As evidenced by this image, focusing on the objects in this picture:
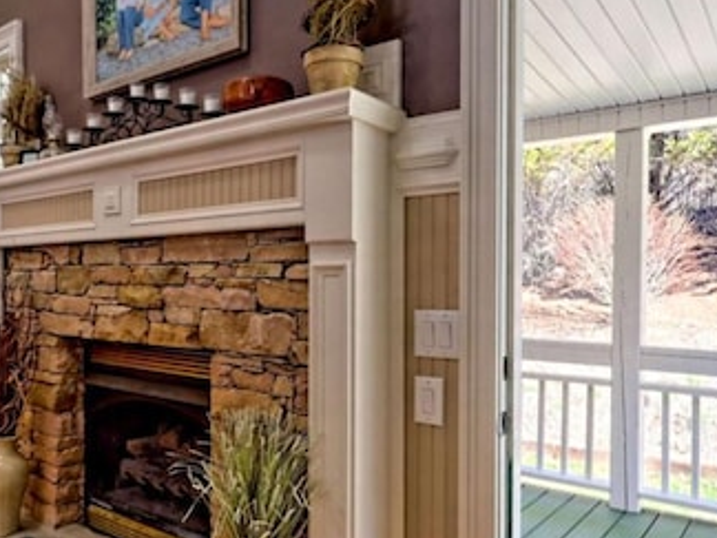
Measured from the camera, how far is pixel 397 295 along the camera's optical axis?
1.96 metres

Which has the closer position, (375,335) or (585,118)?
(375,335)

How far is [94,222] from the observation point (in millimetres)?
2422

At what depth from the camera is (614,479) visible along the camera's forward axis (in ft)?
12.8

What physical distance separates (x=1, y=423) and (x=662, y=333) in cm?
354

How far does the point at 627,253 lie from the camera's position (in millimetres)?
3978

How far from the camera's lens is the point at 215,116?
234cm

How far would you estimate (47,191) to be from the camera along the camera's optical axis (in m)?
2.59

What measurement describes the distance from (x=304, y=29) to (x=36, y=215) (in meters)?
1.43

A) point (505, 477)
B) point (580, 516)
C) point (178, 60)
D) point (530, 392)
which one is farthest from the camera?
point (530, 392)

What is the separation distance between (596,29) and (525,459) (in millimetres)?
2693

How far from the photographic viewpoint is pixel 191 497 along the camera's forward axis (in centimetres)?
245

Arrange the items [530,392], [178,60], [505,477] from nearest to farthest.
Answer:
[505,477] < [178,60] < [530,392]

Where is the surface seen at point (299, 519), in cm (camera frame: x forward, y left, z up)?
(191, 18, -74)

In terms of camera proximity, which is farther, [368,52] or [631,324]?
[631,324]

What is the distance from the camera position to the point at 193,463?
2.40m

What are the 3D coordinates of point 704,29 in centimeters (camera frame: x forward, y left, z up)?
(308, -138, 97)

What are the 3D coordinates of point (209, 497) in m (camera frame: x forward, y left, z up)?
(2.25, 0.54, -0.82)

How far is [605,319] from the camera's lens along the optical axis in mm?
4403

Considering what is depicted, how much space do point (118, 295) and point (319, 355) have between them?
1004 millimetres

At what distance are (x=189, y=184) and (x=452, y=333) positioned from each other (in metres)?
0.98

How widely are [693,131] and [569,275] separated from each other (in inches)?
41.3
